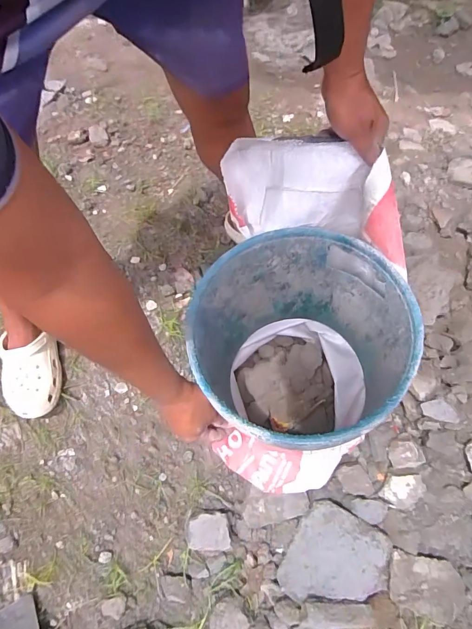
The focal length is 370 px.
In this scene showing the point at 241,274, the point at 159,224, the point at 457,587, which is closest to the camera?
the point at 241,274

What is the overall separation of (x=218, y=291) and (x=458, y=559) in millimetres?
804

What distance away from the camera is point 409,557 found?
0.756m

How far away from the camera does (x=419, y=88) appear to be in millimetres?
1589

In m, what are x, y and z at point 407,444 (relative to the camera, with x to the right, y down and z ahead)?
(0.389, 0.294, 0.830)

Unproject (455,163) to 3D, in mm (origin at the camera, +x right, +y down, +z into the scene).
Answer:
(720, -496, 1201)

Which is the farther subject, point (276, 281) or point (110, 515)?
point (110, 515)

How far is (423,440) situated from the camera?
2.793 feet

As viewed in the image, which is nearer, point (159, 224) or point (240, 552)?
point (240, 552)

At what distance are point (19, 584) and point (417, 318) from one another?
0.956 meters

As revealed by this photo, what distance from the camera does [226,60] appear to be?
53.8 cm

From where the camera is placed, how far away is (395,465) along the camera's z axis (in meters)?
0.823

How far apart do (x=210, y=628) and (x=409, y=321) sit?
0.742 m

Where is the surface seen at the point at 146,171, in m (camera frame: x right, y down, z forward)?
(-0.282, -0.450, 1.154)

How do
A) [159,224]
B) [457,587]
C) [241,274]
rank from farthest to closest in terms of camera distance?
[159,224] → [457,587] → [241,274]

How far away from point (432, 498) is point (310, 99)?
1320mm

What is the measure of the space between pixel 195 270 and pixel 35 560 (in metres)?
0.769

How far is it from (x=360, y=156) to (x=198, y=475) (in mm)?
730

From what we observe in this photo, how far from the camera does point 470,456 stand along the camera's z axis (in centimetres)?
77.2

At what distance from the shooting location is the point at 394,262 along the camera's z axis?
19.75 inches

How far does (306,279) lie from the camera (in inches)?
25.98

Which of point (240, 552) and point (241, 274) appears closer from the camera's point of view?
point (241, 274)

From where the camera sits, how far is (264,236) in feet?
1.869
